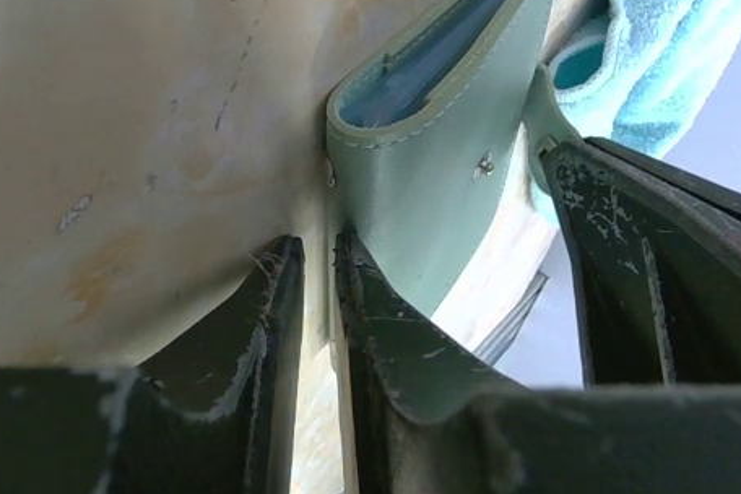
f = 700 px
distance from fingertips to the card holder at [423, 112]?
Answer:
0.040 metres
How much further along its pointing direction must the tool tip go to reach the level of the light blue towel at [637, 67]?
Answer:
0.120 metres
Does the light blue towel at [637, 67] appear on the left or right relative to the tool tip?
Answer:
right
